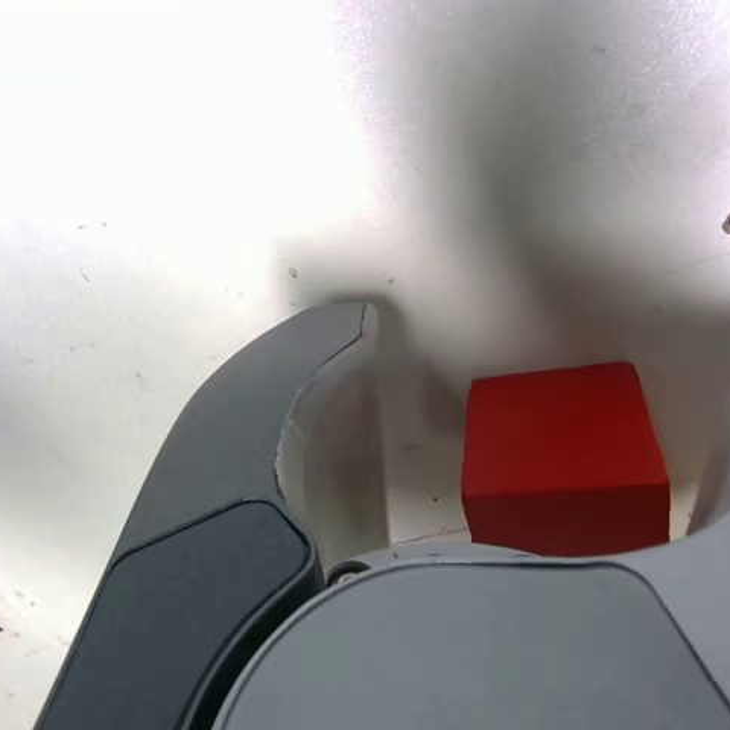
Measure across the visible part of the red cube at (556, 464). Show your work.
Physical size ~ 3.9 cm
Opposite edges: (462, 475), (662, 452)
Apparent size = sqrt((662 - 462)**2 + (475 - 452)**2) = 201 px
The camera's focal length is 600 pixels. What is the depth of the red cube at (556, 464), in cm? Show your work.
Depth = focal length * physical size / apparent size = 600 * 3.9 / 201 = 11.6 cm
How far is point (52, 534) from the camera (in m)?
0.233
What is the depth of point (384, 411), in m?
0.166
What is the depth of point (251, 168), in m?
0.131
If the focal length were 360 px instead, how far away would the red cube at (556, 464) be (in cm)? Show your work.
Depth = focal length * physical size / apparent size = 360 * 3.9 / 201 = 7.0 cm
